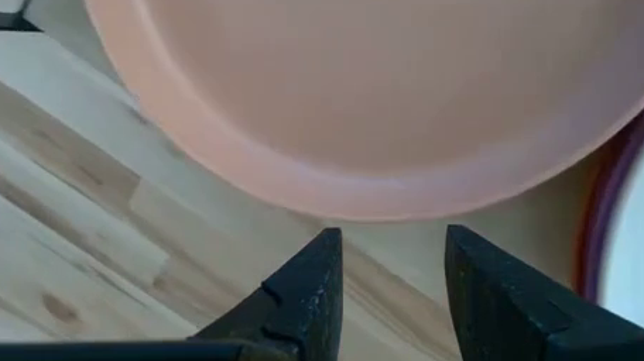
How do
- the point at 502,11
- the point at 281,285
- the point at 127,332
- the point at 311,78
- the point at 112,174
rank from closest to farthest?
the point at 281,285 → the point at 502,11 → the point at 311,78 → the point at 112,174 → the point at 127,332

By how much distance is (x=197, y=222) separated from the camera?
0.367 meters

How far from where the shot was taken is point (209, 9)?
0.172 metres

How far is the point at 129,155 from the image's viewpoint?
1.190ft

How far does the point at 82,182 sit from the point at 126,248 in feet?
0.208

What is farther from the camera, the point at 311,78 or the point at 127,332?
the point at 127,332

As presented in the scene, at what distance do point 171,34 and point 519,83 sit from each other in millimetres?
127

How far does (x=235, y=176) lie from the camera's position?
0.156 m

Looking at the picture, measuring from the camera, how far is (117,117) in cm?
35.6

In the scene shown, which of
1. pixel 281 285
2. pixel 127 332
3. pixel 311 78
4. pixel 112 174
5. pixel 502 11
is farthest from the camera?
pixel 127 332

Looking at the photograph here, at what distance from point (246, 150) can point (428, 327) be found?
24.8cm

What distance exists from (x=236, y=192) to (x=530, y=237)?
236 millimetres

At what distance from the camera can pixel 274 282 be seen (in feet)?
0.248

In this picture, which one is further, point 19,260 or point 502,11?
point 19,260

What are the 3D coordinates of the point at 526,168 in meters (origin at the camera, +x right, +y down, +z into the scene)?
(0.059, -0.003, 0.128)

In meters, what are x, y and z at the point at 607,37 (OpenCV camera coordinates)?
(0.084, -0.042, 0.127)

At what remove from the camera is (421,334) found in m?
0.358

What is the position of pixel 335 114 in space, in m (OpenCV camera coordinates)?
(0.005, -0.024, 0.168)

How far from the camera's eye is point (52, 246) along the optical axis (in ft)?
1.306

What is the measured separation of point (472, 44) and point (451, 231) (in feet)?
0.251

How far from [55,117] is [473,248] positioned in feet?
1.211

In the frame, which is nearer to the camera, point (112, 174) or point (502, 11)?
point (502, 11)

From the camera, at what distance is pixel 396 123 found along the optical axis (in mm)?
160
